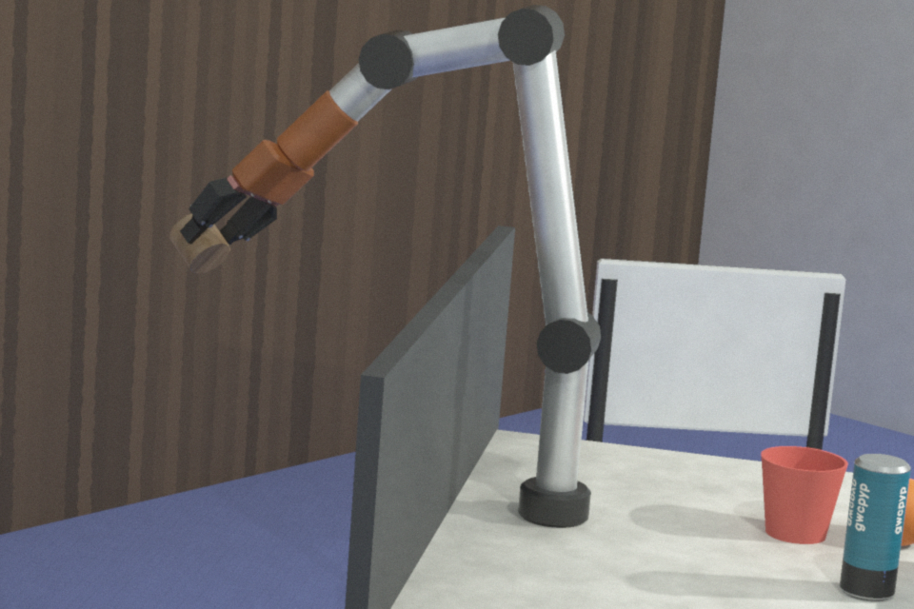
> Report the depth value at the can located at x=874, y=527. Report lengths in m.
About 2.02 m.
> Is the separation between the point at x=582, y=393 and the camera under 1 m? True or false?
False.
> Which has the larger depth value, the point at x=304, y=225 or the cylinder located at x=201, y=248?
The point at x=304, y=225.
